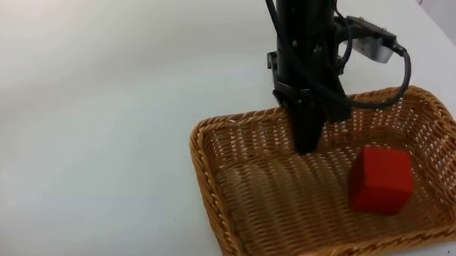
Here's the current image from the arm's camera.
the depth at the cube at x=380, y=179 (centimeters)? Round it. Roughly 53 cm
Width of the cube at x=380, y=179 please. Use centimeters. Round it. Roughly 7 cm
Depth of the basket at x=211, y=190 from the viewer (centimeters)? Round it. Roughly 51 cm
